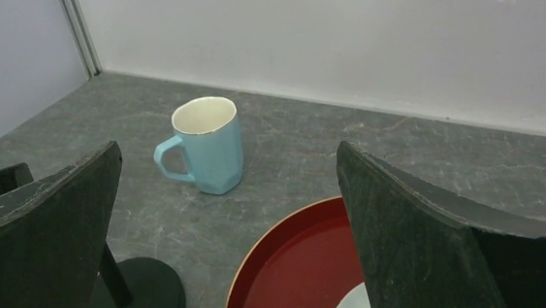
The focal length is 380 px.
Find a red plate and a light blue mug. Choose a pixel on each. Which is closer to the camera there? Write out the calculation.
Red plate: at (301, 268), depth ≈ 39.0 cm
Light blue mug: at (214, 147), depth ≈ 44.8 cm
Compare the depths: 39.0 < 44.8
Closer to the camera: red plate
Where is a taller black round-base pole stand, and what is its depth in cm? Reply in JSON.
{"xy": [137, 296], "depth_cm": 37.2}
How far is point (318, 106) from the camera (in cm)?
65.0
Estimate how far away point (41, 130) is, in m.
0.716
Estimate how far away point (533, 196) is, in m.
0.427
